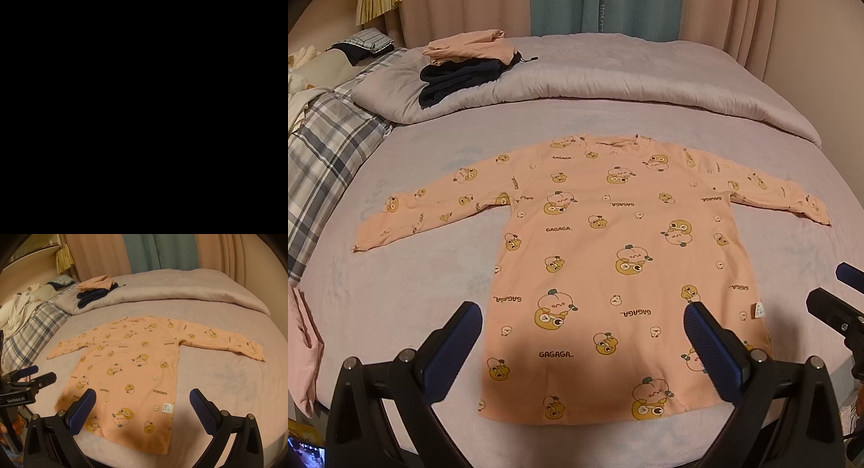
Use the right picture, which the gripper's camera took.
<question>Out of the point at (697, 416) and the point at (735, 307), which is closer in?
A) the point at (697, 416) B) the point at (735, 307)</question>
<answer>A</answer>
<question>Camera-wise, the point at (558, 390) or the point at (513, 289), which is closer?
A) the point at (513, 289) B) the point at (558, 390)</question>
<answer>B</answer>
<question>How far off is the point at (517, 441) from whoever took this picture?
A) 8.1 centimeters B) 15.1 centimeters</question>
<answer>B</answer>
